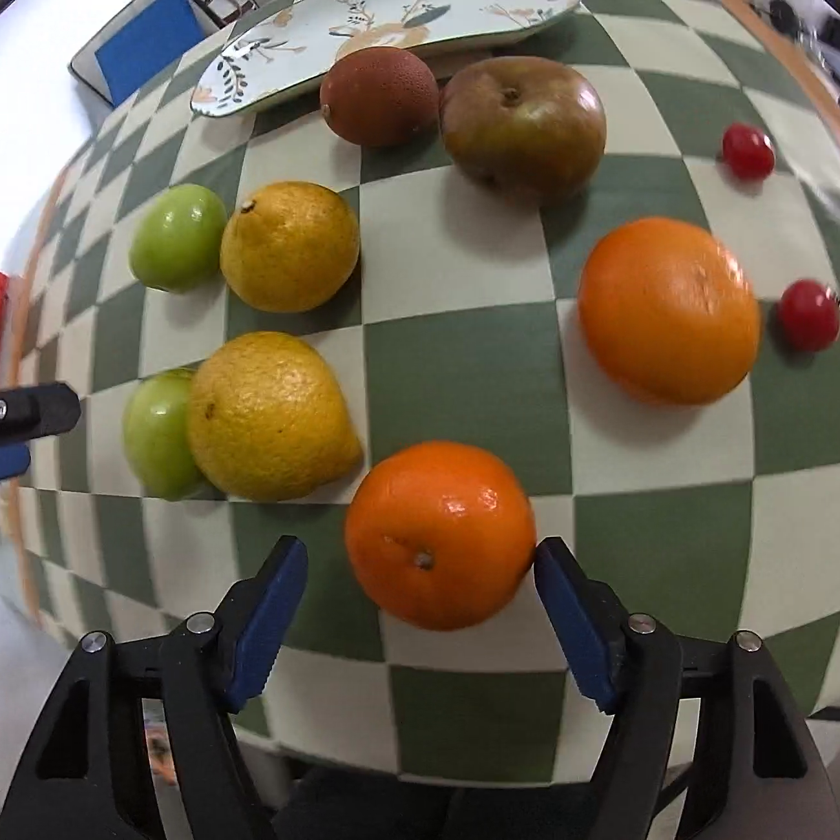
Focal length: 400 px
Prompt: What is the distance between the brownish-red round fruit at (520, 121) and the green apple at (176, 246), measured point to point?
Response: approx 16.1 centimeters

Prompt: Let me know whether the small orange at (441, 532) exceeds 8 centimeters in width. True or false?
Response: false

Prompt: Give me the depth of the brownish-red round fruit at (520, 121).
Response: Looks like 9.3 centimeters.

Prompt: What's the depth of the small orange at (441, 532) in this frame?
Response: 10.2 centimeters from the camera.

